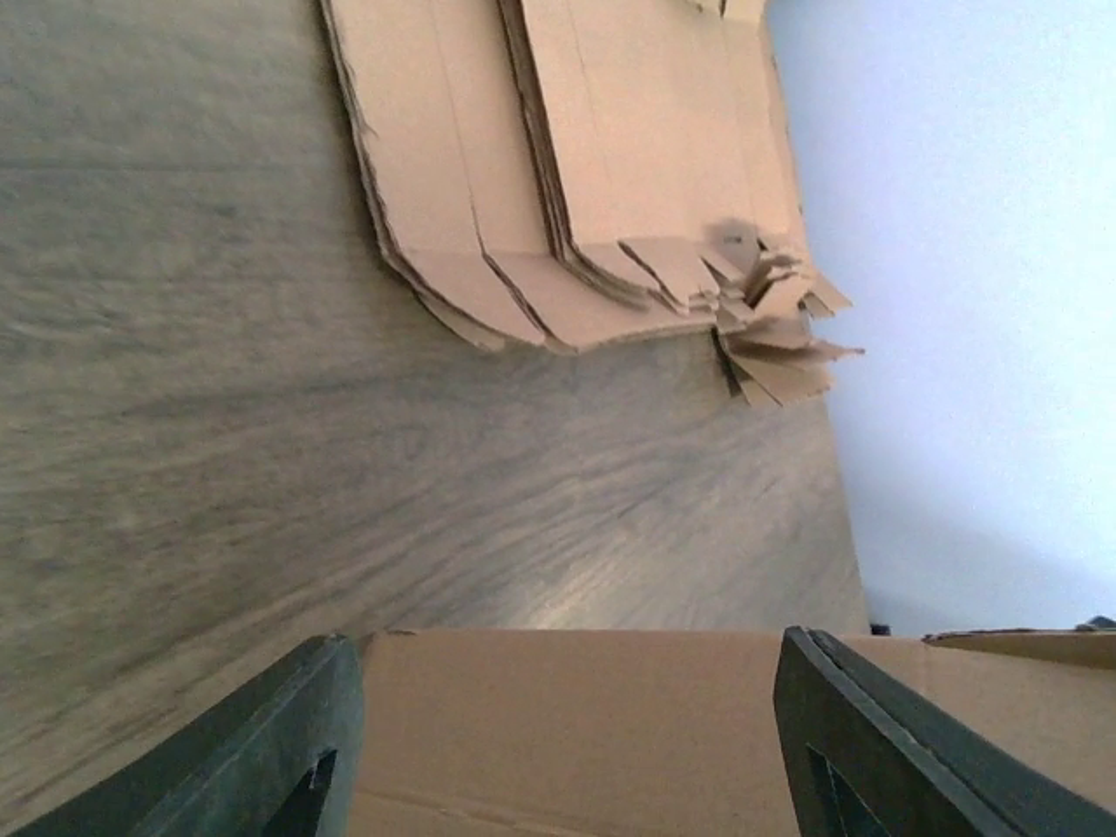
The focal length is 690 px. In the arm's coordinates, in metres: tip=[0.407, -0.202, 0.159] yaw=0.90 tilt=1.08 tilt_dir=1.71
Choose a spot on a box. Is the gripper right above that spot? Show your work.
Box: at (501, 733)
Going straight down, the gripper lands at: (134, 640)
Offset right in the image ≈ 0.065 m
Offset up in the image ≈ -0.025 m
Image right, in the arm's axes = (cos(yaw), sin(yaw)) = (cos(0.90), sin(0.90)) = (0.622, 0.783)
Image up, in the arm's axes = (-sin(yaw), cos(yaw)) = (-0.783, 0.622)
Move = offset right * image right + offset up * image up = 0.065 * (0.622, 0.783) + (-0.025) * (-0.783, 0.622) = (0.060, 0.035) m
Goal = tip + move = (0.407, -0.202) + (0.060, 0.035) = (0.467, -0.167) m
Distance to move = sqrt(0.060^2 + 0.035^2) = 0.069 m
Lined up (within 0.02 m)? 0.069 >= 0.02, so no
